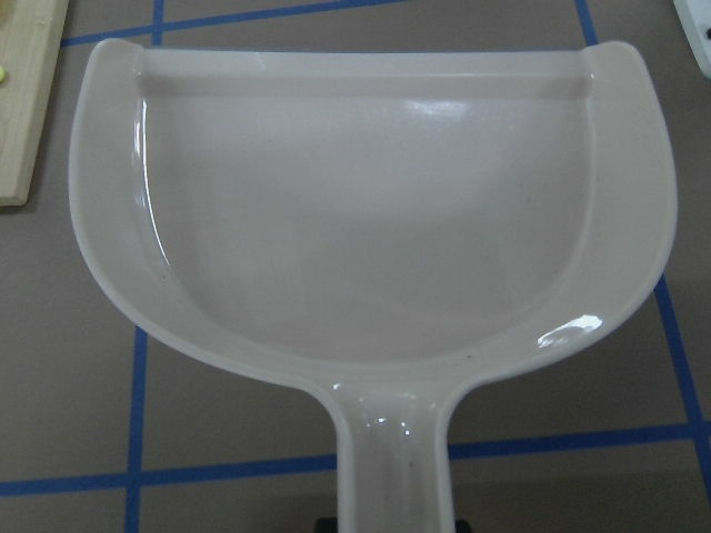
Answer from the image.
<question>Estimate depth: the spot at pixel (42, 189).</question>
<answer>44.7 centimetres</answer>
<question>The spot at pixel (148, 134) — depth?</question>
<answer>22.6 centimetres</answer>
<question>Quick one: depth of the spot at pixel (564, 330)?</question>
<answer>18.5 centimetres</answer>
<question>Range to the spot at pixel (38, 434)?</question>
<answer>38.1 centimetres</answer>
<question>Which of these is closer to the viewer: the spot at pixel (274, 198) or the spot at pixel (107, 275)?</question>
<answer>the spot at pixel (107, 275)</answer>
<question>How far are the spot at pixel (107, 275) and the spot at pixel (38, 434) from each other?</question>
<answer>28.5 centimetres</answer>
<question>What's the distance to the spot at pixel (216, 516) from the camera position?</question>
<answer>35.5 centimetres</answer>
